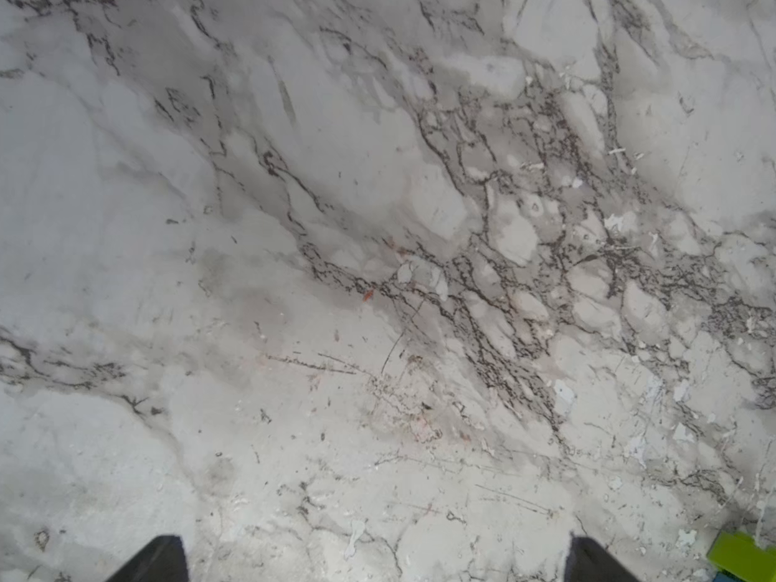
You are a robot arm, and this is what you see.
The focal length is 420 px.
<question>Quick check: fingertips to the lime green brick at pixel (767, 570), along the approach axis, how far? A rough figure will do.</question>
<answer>Around 9 centimeters forward.</answer>
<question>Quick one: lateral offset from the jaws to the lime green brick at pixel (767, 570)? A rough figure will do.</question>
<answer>22 centimeters right to line up with the lime green brick at pixel (767, 570).</answer>
